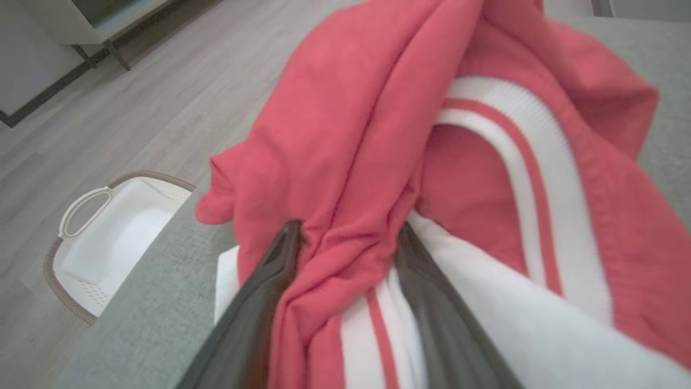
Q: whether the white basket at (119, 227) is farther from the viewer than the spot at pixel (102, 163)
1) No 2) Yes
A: 1)
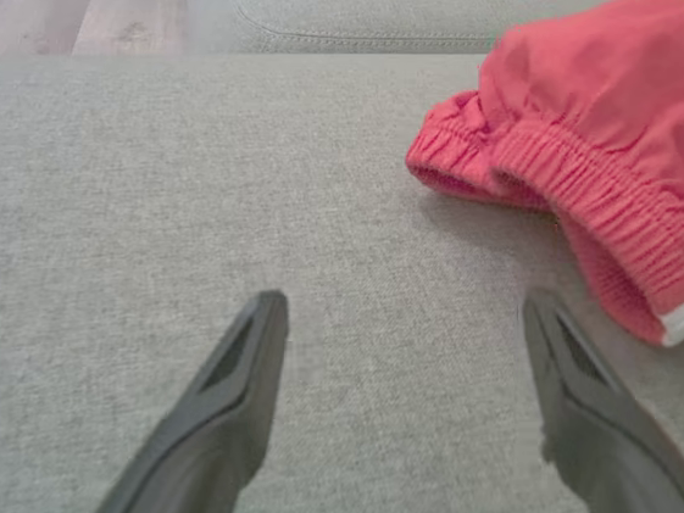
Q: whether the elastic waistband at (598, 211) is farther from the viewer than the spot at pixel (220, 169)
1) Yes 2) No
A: 2)
